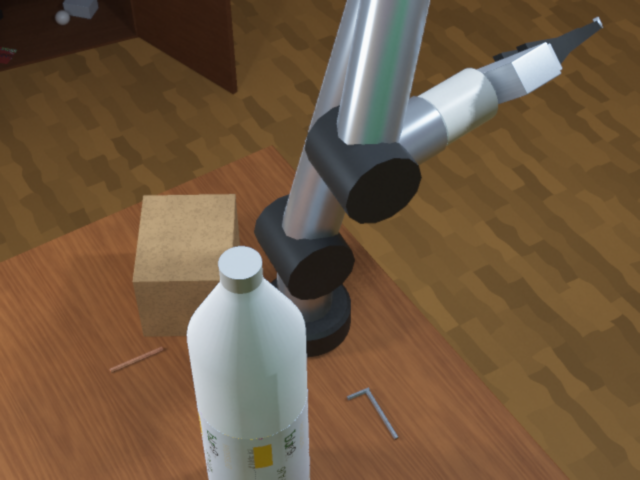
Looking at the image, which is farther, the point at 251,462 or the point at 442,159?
the point at 442,159

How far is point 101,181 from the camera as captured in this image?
7.955 feet

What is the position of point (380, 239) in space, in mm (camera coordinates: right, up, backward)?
(123, 1, -2307)

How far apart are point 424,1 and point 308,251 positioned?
0.261m

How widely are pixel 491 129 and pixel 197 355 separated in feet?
5.875

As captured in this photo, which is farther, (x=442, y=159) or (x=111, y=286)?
(x=442, y=159)

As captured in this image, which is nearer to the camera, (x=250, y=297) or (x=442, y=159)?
(x=250, y=297)

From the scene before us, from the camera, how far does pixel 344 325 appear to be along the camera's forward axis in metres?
1.110

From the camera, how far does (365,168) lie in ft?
2.890

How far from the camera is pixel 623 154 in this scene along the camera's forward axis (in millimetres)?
2468

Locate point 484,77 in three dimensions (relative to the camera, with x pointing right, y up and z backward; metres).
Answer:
(0.138, 0.137, -0.958)

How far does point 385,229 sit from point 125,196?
55.1cm

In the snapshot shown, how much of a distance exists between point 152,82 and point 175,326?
5.258ft

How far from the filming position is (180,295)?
42.86 inches

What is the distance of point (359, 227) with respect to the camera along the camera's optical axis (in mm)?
2329

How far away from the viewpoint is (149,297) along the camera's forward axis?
1090mm

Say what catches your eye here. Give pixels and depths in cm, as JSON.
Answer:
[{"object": "bottle", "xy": [250, 376], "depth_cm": 81.7}]

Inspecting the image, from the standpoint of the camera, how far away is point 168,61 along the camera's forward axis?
8.836 ft
